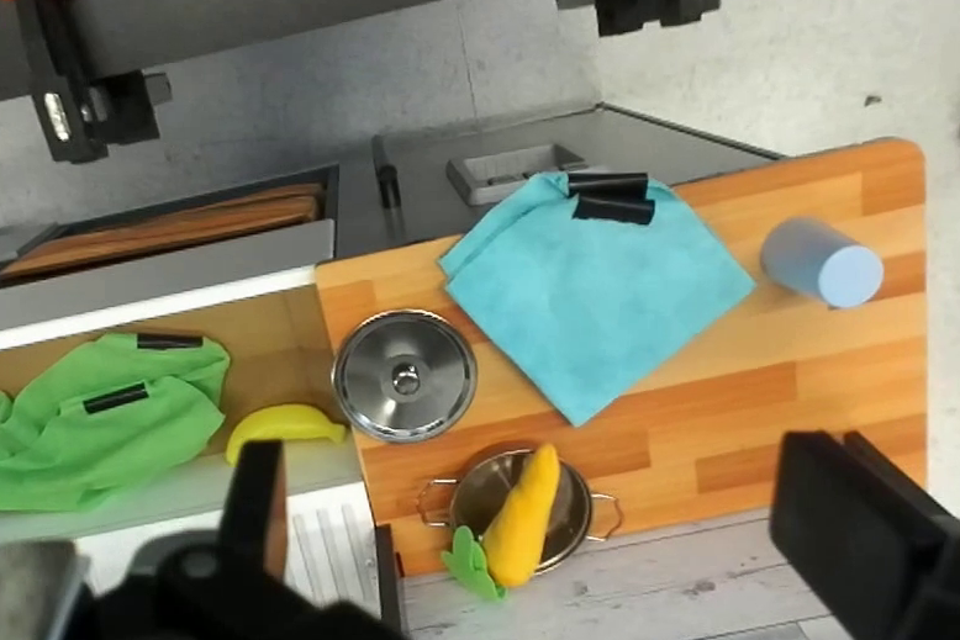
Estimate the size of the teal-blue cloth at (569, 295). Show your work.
Real size ≈ 15.0 cm
Endpoints: (505, 352), (680, 199)
Size in pixels = √((680 - 505)² + (352 - 199)²) = 232 px
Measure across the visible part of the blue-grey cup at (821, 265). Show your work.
Real size ≈ 4.1 cm
Endpoints: (807, 294), (838, 232)
Size in pixels = √((838 - 807)² + (294 - 232)²) = 69 px
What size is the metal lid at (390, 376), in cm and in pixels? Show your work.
Real size ≈ 9.8 cm
Endpoints: (333, 376), (475, 376)
Size in pixels = 475 - 333 = 142 px
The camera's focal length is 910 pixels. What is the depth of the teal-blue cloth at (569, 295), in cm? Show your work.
Distance from the camera = focal length · real size / size in pixels = 910 · 15.0 / 232 = 58.8 cm
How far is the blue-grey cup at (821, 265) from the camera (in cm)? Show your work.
Distance from the camera = focal length · real size / size in pixels = 910 · 4.1 / 69 = 54.1 cm
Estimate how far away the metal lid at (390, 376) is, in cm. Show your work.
Distance from the camera = focal length · real size / size in pixels = 910 · 9.8 / 142 = 62.8 cm
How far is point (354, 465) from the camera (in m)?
0.695
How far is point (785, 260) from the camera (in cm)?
58.8
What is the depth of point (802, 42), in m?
1.095
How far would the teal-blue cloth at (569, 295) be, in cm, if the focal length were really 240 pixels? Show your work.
Distance from the camera = focal length · real size / size in pixels = 240 · 15.0 / 232 = 15.5 cm
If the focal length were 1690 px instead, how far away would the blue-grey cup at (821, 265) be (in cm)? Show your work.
Distance from the camera = focal length · real size / size in pixels = 1690 · 4.1 / 69 = 100.4 cm
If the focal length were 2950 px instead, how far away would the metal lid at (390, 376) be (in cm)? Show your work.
Distance from the camera = focal length · real size / size in pixels = 2950 · 9.8 / 142 = 203.6 cm
